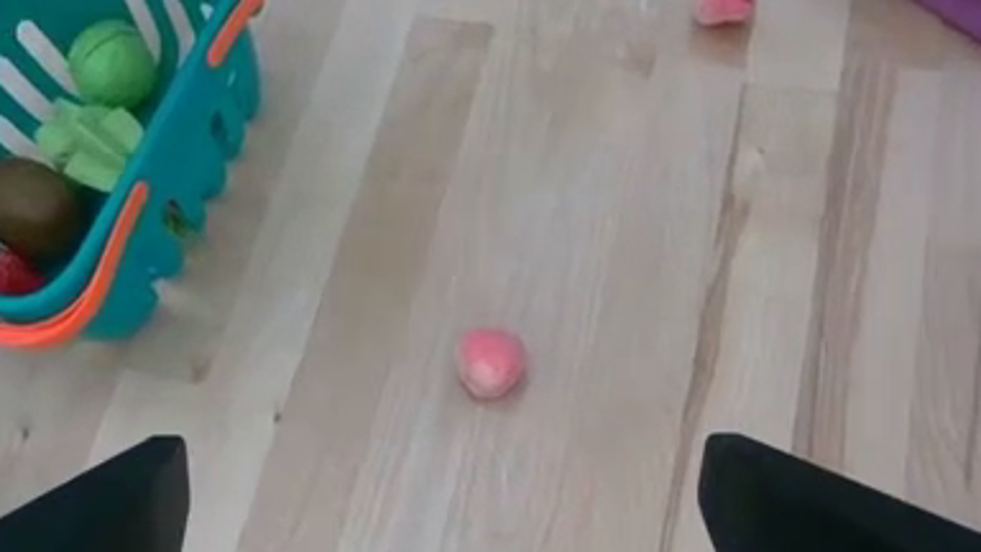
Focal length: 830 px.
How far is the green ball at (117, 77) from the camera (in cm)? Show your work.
Physical size: about 5.1 cm
Endpoints: (92, 27), (133, 109)
Size in the image = sqrt((133 - 92)^2 + (109 - 27)^2) = 92 px
Depth = focal length * physical size / size in the image = 830 * 5.1 / 92 = 46.0 cm
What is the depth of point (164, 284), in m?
0.453
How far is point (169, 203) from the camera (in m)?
0.405
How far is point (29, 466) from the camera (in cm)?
42.9
